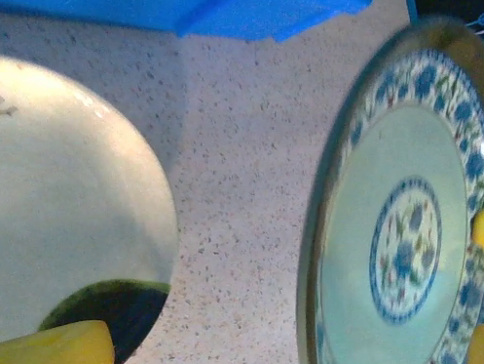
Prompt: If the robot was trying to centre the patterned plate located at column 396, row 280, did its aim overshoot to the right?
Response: no

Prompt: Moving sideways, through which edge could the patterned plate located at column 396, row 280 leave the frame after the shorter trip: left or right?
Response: right

